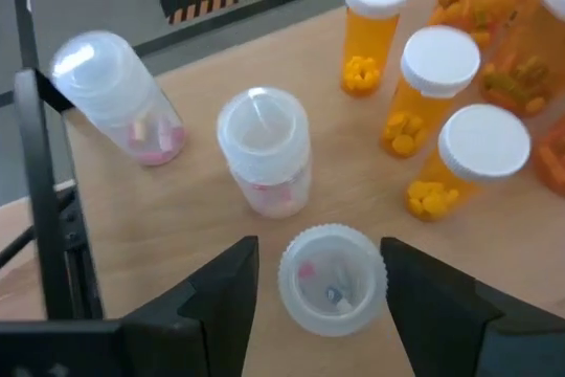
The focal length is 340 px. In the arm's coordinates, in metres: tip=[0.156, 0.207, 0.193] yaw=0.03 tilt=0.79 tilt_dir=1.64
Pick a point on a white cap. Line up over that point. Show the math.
White cap: pixel (486, 139)
Where the gripper would land: (317, 279)
Offset right in the picture ≈ 0.054 m
Offset up in the picture ≈ 0.031 m
Picture right, in the arm's axes = (cos(yaw), sin(yaw)) = (cos(0.03), sin(0.03)) = (1.000, 0.030)
Picture up, in the arm's axes = (-sin(yaw), cos(yaw)) = (-0.030, 1.000)
Move = offset right · picture right + offset up · picture up = 0.054 · (1.000, 0.030) + 0.031 · (-0.030, 1.000) = (0.053, 0.033) m
Goal = tip + move = (0.156, 0.207) + (0.053, 0.033) = (0.209, 0.240) m
Length of the move = √(0.053² + 0.033²) = 0.062 m
Lined up already (within 0.02 m)? 0.062 ≥ 0.02, so no
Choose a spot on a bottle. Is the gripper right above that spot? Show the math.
Bottle: pixel (441, 52)
Where the gripper would land: (317, 279)
Offset right in the picture ≈ 0.044 m
Offset up in the picture ≈ 0.064 m
Picture right, in the arm's axes = (cos(yaw), sin(yaw)) = (cos(0.03), sin(0.03)) = (1.000, 0.030)
Picture up, in the arm's axes = (-sin(yaw), cos(yaw)) = (-0.030, 1.000)
Move = offset right · picture right + offset up · picture up = 0.044 · (1.000, 0.030) + 0.064 · (-0.030, 1.000) = (0.042, 0.065) m
Goal = tip + move = (0.156, 0.207) + (0.042, 0.065) = (0.198, 0.272) m
Length of the move = √(0.042² + 0.065²) = 0.077 m
Lined up (within 0.02 m)? 0.077 ≥ 0.02, so no
